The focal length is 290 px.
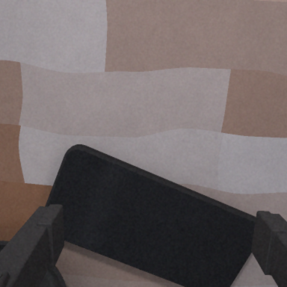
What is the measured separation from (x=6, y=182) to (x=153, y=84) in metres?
0.124

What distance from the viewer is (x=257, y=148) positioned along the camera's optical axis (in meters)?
0.194

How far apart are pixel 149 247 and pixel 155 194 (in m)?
0.041

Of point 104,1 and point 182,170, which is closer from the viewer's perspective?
point 104,1

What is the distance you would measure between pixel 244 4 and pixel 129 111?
9.3 cm

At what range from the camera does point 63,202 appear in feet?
0.659

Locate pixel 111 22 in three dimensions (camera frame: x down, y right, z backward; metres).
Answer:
(-0.073, -0.020, -0.176)

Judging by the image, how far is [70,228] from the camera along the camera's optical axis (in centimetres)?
20.6

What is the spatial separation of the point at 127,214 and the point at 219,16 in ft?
0.459

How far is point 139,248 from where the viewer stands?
0.685 feet

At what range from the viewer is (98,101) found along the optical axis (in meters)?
0.189

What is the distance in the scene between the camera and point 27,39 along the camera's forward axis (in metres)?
0.181

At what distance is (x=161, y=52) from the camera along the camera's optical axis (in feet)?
0.589

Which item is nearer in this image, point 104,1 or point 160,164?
point 104,1

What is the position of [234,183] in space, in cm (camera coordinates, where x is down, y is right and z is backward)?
(2.8, 6.3, -20.1)

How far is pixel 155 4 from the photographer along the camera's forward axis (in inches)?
6.79
